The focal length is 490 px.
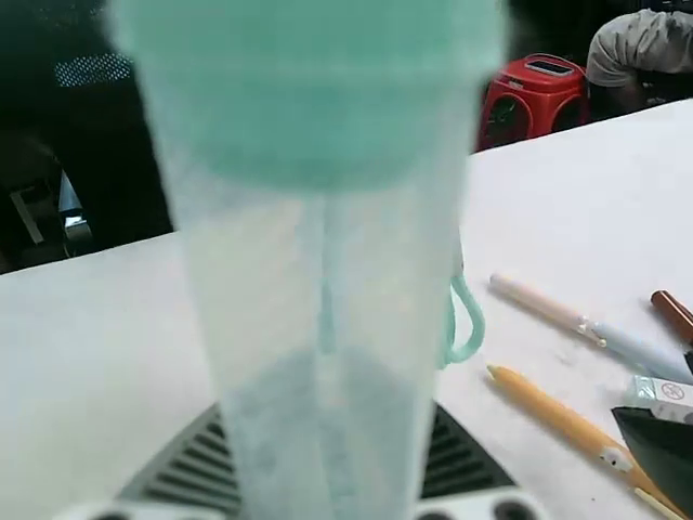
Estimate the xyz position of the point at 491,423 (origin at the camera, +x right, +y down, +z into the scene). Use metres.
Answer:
(0.079, 0.088, 0.272)

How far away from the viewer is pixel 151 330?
1.086ft

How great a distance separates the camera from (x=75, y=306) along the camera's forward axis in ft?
1.187

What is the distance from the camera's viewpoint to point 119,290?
36.9cm

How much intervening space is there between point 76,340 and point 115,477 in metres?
0.119

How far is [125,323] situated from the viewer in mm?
340

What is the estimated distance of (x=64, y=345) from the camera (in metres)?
0.331

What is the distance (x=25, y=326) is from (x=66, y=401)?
93 millimetres

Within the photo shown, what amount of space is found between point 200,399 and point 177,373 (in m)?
0.028

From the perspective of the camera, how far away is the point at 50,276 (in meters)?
0.393

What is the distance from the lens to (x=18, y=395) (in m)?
0.302

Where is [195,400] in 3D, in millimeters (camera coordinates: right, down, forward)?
(-88, 78, 282)

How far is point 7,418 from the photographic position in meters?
0.289

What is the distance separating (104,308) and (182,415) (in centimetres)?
12.8

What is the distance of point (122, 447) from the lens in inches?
10.39

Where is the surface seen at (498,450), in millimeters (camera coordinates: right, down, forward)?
(79, 98, 260)
